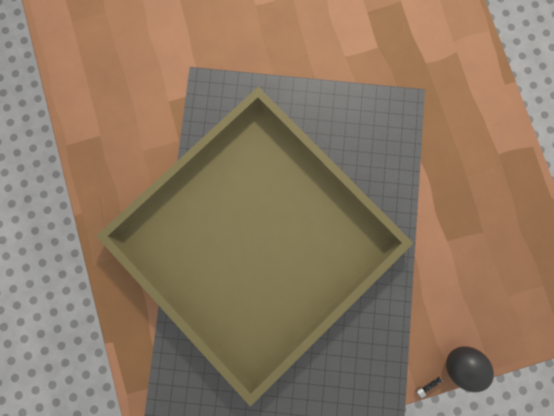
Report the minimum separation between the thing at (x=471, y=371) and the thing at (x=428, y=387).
Around 0.3 inches

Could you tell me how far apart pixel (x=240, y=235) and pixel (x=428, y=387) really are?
Around 9.5 inches

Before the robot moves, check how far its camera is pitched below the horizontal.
Around 85°

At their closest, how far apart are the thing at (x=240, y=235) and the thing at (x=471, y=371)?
Around 4.0 inches

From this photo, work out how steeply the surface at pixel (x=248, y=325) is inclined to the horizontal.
Around 0°

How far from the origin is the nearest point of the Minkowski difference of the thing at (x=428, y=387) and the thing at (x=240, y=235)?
Around 4.3 inches

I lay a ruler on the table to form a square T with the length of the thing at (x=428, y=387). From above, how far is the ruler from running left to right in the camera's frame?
Around 59°

